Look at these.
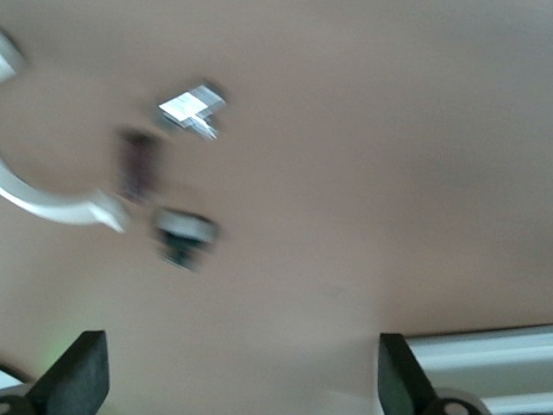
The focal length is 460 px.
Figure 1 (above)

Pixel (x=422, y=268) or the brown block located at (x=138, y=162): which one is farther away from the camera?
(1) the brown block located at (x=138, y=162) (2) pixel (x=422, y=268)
(2) pixel (x=422, y=268)
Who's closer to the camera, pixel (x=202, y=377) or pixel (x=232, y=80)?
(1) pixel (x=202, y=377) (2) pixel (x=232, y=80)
(2) pixel (x=232, y=80)
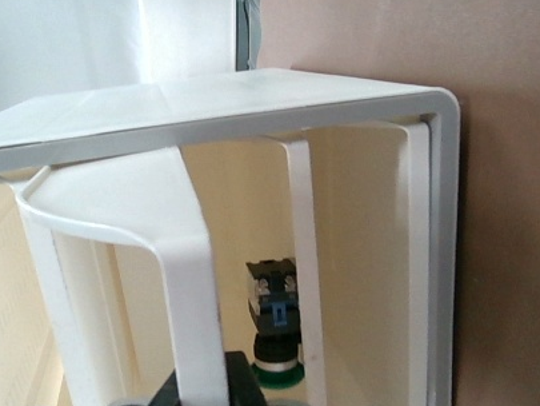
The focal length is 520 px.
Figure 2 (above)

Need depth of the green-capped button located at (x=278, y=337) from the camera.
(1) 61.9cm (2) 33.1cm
(2) 33.1cm
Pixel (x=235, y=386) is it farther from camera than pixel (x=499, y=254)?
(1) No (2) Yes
(1) No
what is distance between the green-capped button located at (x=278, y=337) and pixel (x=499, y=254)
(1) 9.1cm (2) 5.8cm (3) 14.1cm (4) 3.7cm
(3) 14.1cm
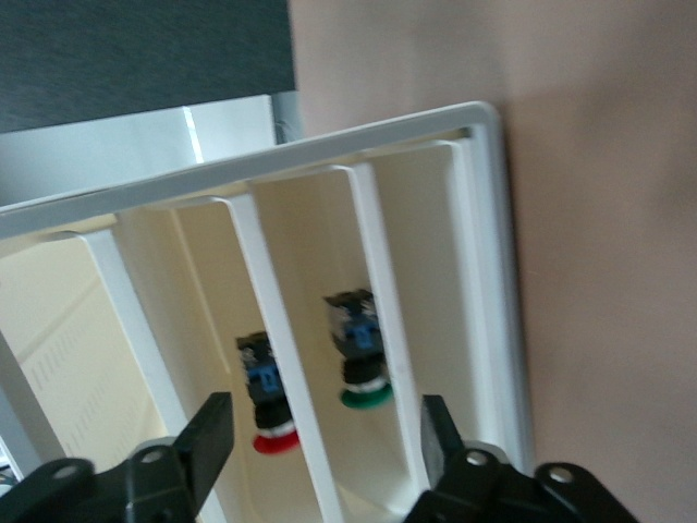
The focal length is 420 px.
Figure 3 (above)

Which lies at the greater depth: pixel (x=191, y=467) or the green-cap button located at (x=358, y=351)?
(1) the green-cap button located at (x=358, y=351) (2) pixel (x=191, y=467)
(1) the green-cap button located at (x=358, y=351)
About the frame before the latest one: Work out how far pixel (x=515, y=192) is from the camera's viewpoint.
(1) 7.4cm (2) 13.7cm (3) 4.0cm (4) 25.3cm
(4) 25.3cm
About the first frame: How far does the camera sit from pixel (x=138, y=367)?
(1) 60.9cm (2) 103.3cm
(1) 60.9cm
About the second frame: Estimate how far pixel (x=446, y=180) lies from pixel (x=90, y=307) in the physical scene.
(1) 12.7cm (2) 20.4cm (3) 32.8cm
(2) 20.4cm
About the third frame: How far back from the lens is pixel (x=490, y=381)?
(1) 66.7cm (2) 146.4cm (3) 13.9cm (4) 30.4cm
(4) 30.4cm
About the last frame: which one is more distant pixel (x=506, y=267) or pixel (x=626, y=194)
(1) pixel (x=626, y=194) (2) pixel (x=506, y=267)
(2) pixel (x=506, y=267)
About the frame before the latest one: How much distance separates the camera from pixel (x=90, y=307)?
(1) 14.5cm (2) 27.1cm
(2) 27.1cm
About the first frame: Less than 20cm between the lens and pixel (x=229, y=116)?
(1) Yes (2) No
(2) No
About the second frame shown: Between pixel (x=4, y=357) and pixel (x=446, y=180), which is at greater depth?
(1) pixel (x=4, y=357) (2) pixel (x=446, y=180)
(1) pixel (x=4, y=357)
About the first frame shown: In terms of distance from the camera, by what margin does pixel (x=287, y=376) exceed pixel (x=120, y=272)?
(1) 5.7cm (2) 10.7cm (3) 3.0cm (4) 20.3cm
(2) 10.7cm
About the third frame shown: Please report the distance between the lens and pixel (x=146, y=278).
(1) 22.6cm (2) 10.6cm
(1) 22.6cm
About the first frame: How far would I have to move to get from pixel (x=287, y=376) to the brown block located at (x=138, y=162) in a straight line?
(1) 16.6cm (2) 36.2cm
(2) 36.2cm
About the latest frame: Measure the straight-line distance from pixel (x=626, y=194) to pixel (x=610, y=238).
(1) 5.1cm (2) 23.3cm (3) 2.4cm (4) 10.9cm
(3) 2.4cm
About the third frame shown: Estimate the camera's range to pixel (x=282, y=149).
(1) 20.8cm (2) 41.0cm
(1) 20.8cm
